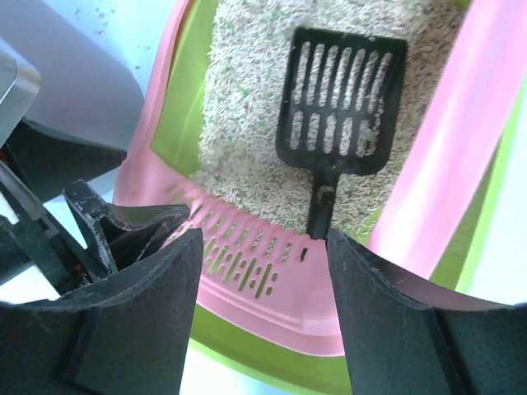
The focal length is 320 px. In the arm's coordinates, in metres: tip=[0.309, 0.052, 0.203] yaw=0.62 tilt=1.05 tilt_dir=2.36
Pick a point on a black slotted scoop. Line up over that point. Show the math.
Black slotted scoop: pixel (342, 103)
Going straight down, the gripper lands at: (300, 239)
Gap right in the image ≈ 0.031 m
Gap up in the image ≈ 0.124 m
Image right, in the arm's axes = (cos(yaw), sin(yaw)) = (cos(0.62), sin(0.62)) = (0.814, 0.581)
Image up, in the arm's axes = (-sin(yaw), cos(yaw)) = (-0.581, 0.814)
Move = gap right × image right + gap up × image up = 0.031 × (0.814, 0.581) + 0.124 × (-0.581, 0.814) = (-0.047, 0.119) m
Target = tip + move = (0.309, 0.052) + (-0.047, 0.119) = (0.262, 0.171) m
Length of the move = √((-0.047)² + 0.119²) = 0.128 m
Lined up before moving (within 0.02 m)? 0.128 ≥ 0.02, so no
